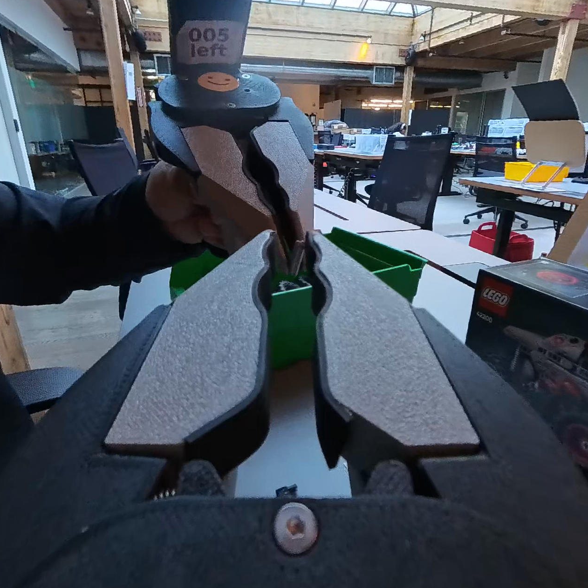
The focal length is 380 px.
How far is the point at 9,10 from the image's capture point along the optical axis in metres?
4.14

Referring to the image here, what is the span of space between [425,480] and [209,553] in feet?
0.11

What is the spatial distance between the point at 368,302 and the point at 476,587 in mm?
61

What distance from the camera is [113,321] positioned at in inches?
85.87

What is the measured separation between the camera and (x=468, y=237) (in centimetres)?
397.1

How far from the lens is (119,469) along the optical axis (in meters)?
0.06

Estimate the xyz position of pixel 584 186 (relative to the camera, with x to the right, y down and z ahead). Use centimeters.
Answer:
(162.9, -61.0, 206.2)

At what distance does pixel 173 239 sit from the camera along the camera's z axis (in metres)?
0.32

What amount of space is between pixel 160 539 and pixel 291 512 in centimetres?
1.7

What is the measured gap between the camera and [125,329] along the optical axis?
52.9cm

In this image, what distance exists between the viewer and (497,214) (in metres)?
4.58

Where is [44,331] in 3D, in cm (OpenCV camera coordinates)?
(-135.9, 19.5, 207.2)

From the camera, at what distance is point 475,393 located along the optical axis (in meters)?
0.07

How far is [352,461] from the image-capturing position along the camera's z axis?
7.5 cm

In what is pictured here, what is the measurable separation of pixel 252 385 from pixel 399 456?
0.03 m

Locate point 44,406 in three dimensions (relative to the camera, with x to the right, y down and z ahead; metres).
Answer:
(-0.342, 0.152, 0.528)

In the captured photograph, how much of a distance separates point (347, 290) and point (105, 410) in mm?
63
